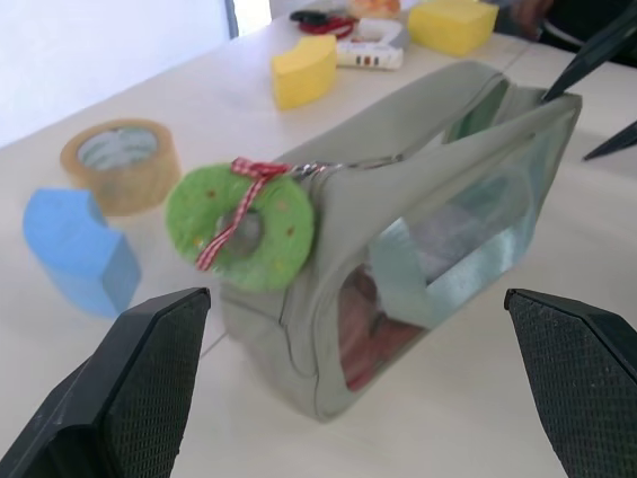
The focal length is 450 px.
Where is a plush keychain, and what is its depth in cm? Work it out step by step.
Location: (240, 219)
Edge pixels: (167, 211), (313, 235)
Size in the image = sqrt((313 - 167)^2 + (235 - 211)^2) = 148 px
Real size: about 7.0 cm
Distance = focal length * real size / size in the image = 450 * 7.0 / 148 = 21.3 cm
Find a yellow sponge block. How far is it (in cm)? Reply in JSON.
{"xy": [302, 72], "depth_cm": 53.2}
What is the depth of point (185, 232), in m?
0.21
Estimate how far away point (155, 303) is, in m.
0.09
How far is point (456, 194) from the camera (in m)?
0.24
